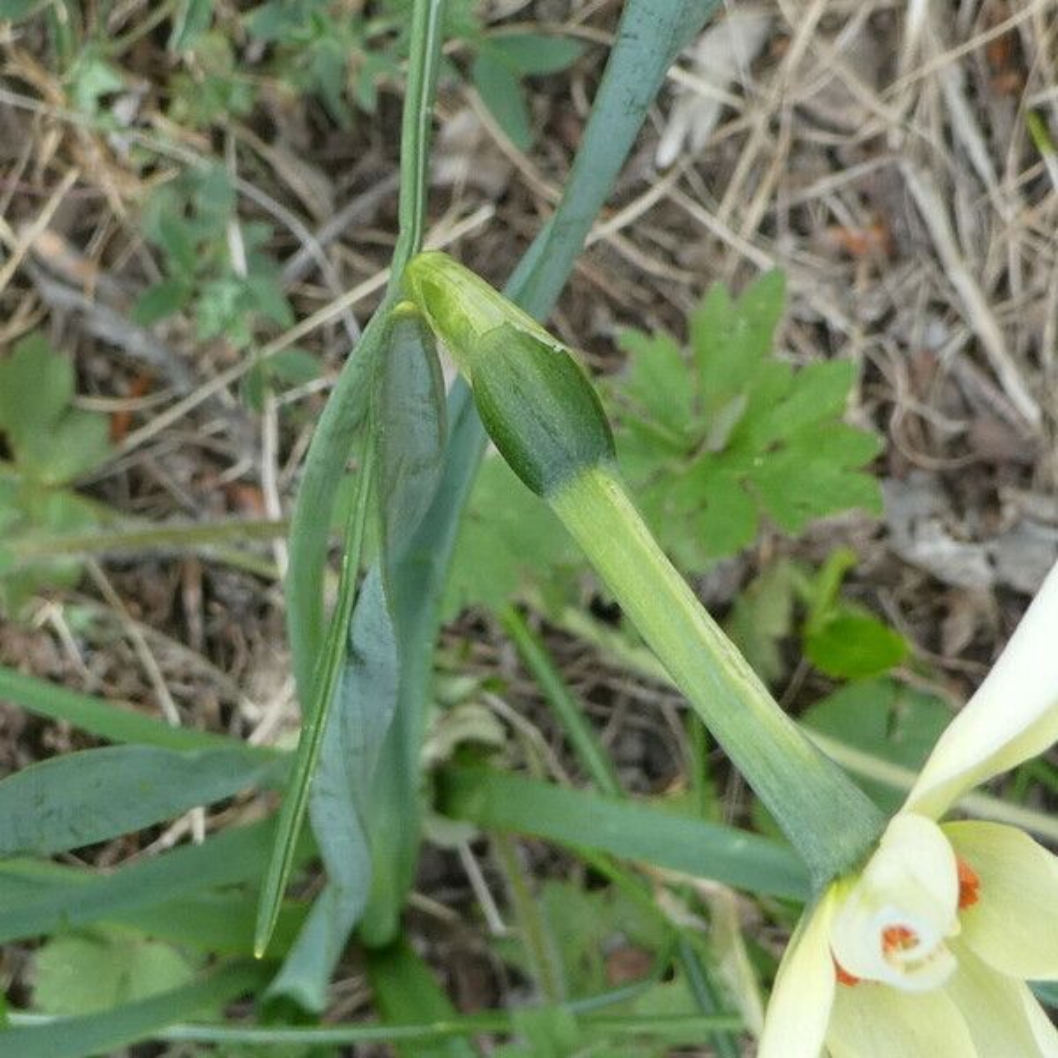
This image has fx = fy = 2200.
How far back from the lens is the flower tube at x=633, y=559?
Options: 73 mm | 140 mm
140 mm
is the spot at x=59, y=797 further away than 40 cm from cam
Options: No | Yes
No
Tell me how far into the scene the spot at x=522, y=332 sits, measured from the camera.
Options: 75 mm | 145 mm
145 mm
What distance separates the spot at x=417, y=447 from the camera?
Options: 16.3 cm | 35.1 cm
16.3 cm
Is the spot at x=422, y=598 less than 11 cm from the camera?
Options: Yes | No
No
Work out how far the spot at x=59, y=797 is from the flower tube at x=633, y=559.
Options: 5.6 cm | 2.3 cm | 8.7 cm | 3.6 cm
5.6 cm
